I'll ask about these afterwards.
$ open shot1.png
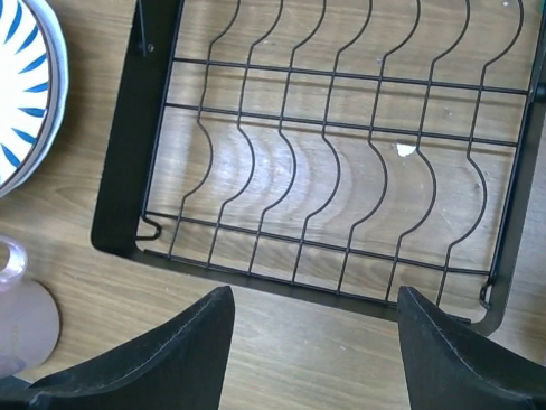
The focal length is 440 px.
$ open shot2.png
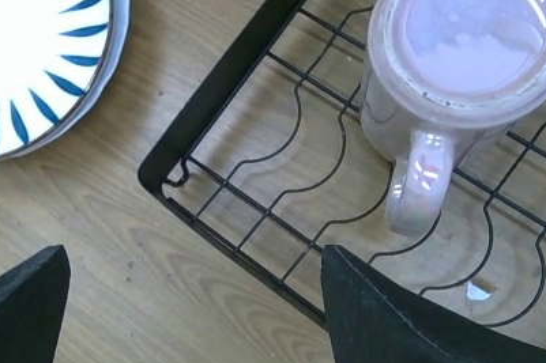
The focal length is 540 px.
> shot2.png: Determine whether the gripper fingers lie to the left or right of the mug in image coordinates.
left
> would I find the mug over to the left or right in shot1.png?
left
